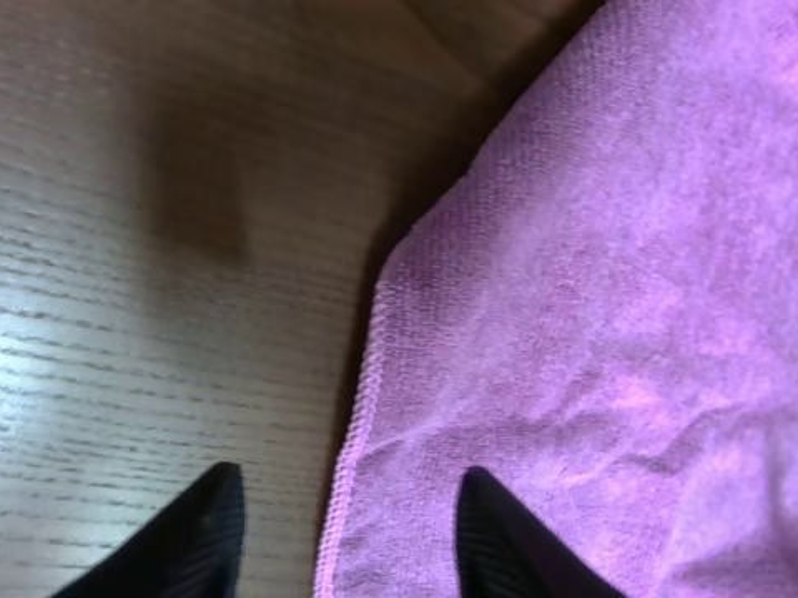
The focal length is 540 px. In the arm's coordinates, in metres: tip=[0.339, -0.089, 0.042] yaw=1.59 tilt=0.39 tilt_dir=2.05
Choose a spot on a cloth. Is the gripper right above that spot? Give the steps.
Cloth: pixel (620, 349)
Where the gripper would land: (274, 373)
Error right in the image ≈ 0.117 m
Error up in the image ≈ -0.007 m (measured in the arm's xy plane; from this camera angle, the point appears above the landing spot)
Image right, in the arm's axes = (cos(yaw), sin(yaw)) = (cos(1.59), sin(1.59)) = (-0.019, 1.000)
Image up, in the arm's axes = (-sin(yaw), cos(yaw)) = (-1.000, -0.019)
Move = error right × image right + error up × image up = 0.117 × (-0.019, 1.000) + (-0.007) × (-1.000, -0.019) = (0.005, 0.117) m
New position = tip + move = (0.339, -0.089) + (0.005, 0.117) = (0.344, 0.028) m
Length of the move = √(0.005² + 0.117²) = 0.117 m
Lined up (within 0.02 m)? 0.117 ≥ 0.02, so no
